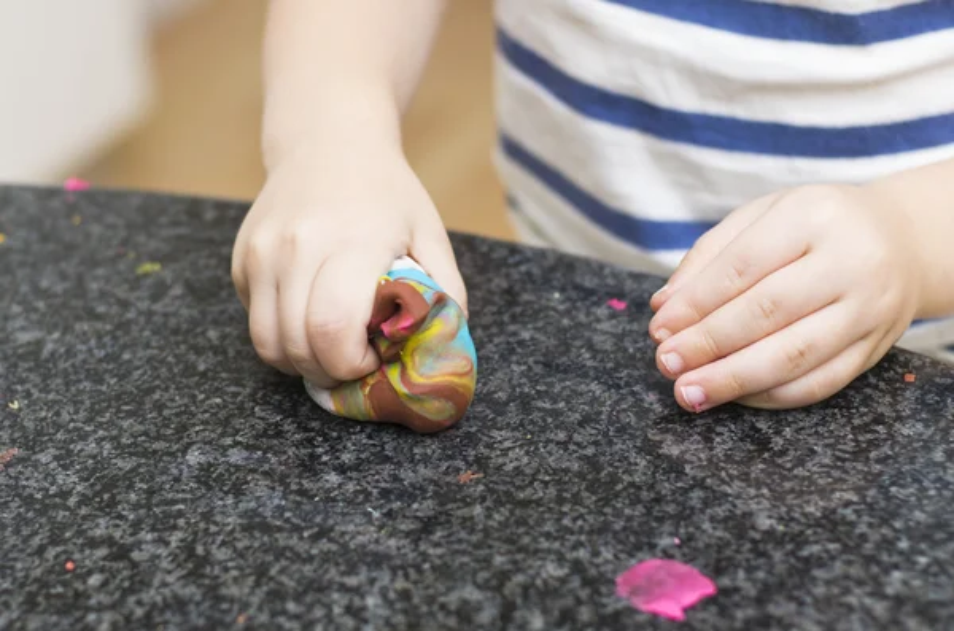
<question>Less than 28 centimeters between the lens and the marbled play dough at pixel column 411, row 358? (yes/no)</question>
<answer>No.</answer>
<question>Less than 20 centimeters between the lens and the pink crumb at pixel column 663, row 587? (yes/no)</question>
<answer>No.</answer>
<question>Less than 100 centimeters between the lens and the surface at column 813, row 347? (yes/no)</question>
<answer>Yes.</answer>
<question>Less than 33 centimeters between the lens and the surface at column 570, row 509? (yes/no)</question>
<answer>No.</answer>
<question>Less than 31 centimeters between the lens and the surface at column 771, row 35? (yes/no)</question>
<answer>No.</answer>
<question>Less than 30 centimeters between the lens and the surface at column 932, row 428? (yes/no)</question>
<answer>No.</answer>
